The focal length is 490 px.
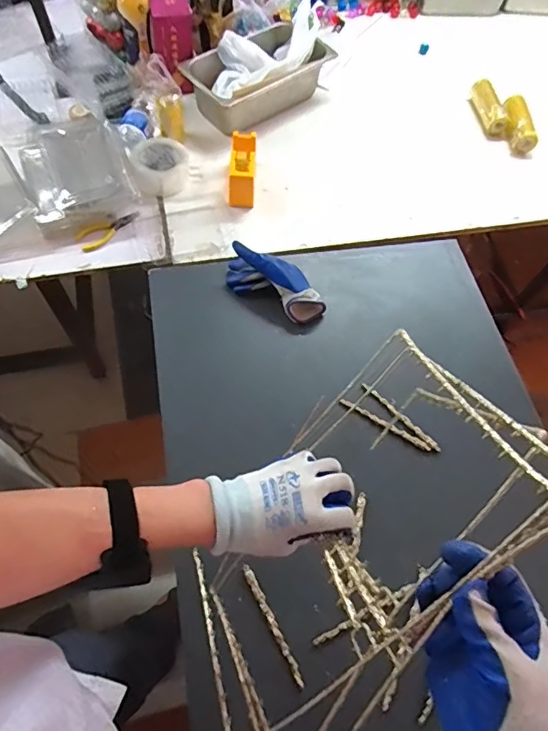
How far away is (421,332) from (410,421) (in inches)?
7.37

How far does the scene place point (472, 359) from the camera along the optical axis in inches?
33.43

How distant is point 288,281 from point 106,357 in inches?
35.14

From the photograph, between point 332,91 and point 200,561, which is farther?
point 332,91

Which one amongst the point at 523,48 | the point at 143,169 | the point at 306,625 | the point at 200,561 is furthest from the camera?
the point at 523,48

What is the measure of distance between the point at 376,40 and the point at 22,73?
880mm

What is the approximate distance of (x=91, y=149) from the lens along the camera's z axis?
95.3 centimetres

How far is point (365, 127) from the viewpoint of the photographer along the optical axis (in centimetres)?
113.1

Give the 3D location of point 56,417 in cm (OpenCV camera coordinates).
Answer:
(-65.1, 15.6, 147.3)

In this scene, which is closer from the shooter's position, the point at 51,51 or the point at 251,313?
the point at 251,313

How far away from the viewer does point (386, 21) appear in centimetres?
132.9

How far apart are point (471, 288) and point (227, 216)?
1.586 feet

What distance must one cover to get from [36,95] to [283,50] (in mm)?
565

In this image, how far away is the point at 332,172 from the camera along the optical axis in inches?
41.75

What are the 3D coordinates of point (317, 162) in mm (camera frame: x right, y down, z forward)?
(94, -441, 1070)

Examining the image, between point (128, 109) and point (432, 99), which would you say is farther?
point (432, 99)

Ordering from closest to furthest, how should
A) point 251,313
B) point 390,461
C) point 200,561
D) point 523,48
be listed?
point 200,561, point 390,461, point 251,313, point 523,48

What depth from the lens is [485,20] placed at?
4.468ft

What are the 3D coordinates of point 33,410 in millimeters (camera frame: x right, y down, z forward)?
(-706, 131, 1447)

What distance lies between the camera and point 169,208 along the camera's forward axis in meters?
0.963

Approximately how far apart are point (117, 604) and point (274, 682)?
0.783 meters

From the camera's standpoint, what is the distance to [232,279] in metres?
0.871

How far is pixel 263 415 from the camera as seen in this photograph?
849mm
